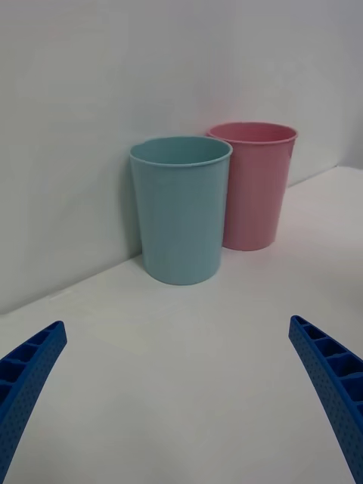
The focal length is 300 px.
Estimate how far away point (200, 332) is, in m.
0.443
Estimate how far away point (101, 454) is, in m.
0.313
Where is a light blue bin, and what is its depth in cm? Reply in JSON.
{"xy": [181, 195], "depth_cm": 43.1}
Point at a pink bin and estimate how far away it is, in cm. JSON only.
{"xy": [260, 162], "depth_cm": 50.4}
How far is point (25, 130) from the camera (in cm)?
40.3
